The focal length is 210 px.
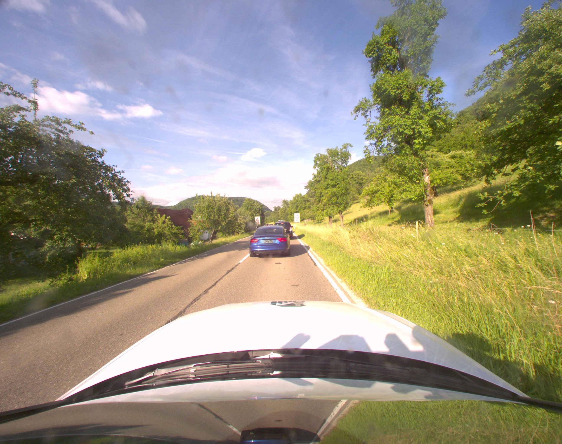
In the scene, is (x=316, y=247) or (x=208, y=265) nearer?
(x=208, y=265)

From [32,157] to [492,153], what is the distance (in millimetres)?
14350

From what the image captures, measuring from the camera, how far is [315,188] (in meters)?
26.9

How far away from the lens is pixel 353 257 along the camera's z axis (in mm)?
7288

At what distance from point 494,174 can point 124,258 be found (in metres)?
19.3

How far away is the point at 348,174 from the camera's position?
2118 cm

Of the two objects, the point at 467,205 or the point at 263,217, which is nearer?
the point at 467,205

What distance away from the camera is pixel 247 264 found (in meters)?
7.74

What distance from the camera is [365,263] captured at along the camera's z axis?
6.22 m

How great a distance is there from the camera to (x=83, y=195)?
26.1 ft

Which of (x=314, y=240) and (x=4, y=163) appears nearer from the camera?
(x=4, y=163)

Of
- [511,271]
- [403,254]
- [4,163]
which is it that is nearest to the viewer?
[511,271]

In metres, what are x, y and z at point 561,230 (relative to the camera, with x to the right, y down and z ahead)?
(7.24, 0.26, 5.50)

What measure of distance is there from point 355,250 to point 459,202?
9012mm

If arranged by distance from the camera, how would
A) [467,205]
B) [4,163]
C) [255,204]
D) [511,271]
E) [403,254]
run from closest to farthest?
[511,271] → [403,254] → [4,163] → [467,205] → [255,204]

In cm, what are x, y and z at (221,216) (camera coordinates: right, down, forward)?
(-793, -56, 2626)

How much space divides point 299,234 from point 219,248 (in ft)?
39.1

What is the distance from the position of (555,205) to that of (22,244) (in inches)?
703

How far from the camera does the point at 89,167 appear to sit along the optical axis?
8.10m

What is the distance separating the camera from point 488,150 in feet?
20.8

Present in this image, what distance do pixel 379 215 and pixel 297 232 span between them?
32.3 ft

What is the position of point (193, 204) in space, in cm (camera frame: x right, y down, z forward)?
(-1194, -213, 2755)

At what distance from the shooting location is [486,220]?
8.82 metres
